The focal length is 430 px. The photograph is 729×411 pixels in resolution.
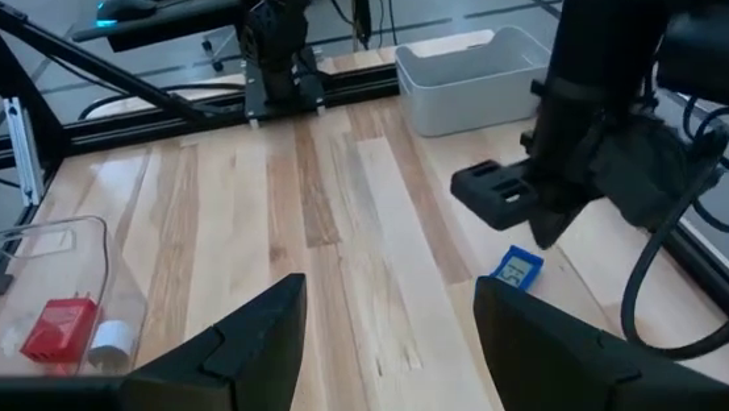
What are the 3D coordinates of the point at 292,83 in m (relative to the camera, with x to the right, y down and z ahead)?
(-0.113, -0.190, 0.671)

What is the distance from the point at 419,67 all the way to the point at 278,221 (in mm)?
331

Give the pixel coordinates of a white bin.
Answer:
(477,73)

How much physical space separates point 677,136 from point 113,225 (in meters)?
0.58

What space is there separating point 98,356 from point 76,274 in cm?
15.7

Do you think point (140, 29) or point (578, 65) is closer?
point (578, 65)

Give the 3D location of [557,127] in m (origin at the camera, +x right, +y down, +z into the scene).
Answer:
(0.127, -0.051, 0.286)

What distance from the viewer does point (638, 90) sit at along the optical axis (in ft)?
0.87

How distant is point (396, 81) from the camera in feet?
2.31

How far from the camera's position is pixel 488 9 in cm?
313.7

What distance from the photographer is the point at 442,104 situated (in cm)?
57.3

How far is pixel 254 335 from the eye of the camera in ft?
0.23

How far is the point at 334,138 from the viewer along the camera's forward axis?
62.7 cm

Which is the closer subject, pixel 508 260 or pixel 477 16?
pixel 508 260

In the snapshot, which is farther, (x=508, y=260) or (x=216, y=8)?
(x=216, y=8)

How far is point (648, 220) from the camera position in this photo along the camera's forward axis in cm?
26.2

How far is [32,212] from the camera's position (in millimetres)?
567

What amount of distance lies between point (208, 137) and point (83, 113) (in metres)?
0.27
